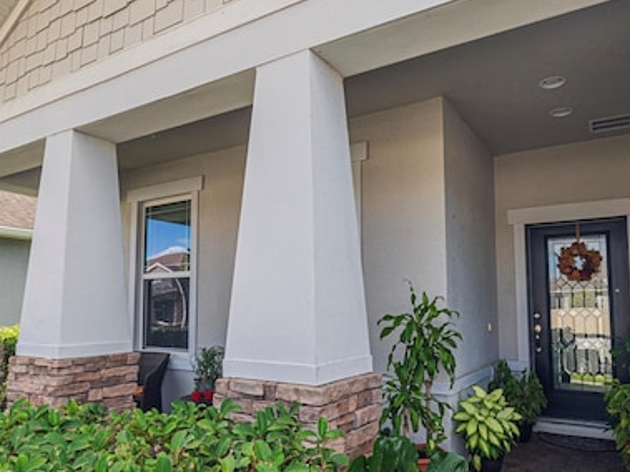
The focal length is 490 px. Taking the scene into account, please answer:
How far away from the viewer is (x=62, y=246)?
3.95 m

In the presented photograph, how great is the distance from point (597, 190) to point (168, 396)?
5799 millimetres

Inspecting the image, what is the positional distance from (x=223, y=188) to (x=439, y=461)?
4473 millimetres

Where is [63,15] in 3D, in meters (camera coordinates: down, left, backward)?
(-1.93, 2.22, -4.46)

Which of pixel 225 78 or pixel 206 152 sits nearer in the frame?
pixel 225 78

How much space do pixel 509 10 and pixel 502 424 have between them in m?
3.07

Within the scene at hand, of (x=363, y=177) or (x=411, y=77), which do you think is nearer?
(x=411, y=77)

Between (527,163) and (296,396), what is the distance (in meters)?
4.67

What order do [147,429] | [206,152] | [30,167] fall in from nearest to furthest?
1. [147,429]
2. [30,167]
3. [206,152]

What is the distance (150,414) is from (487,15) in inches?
106

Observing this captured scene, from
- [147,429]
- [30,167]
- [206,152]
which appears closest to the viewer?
[147,429]

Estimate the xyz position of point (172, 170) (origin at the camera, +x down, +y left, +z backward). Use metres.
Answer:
(-0.88, 1.96, -6.73)

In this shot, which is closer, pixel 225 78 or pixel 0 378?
pixel 225 78

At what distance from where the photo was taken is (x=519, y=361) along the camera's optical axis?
5733mm

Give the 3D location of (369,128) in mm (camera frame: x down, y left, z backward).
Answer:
(-1046, -544, -4901)

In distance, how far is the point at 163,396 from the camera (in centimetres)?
629

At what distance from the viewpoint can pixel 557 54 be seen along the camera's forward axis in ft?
12.3

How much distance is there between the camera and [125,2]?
3952 mm

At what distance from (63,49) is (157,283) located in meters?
3.38

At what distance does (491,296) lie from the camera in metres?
5.69

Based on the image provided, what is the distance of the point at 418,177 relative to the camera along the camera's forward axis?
14.9 feet

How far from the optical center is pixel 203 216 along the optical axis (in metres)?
6.31

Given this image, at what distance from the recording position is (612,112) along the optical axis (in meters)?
4.79
